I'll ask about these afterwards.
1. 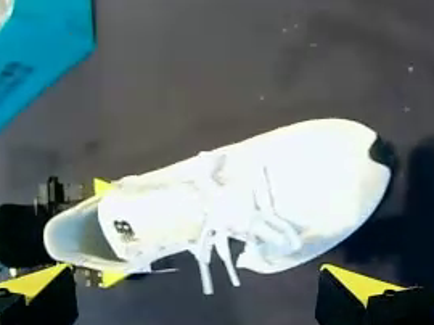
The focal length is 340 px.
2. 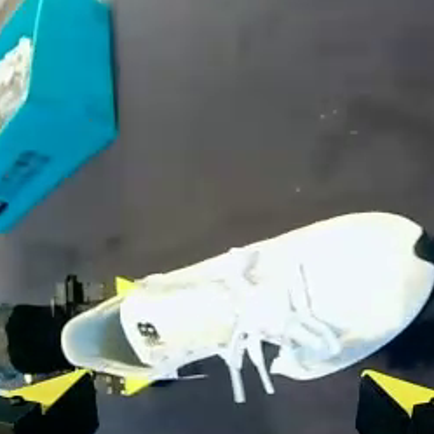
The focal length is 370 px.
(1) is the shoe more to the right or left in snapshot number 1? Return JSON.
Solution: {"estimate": "right"}
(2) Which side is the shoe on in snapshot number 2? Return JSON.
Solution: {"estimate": "right"}
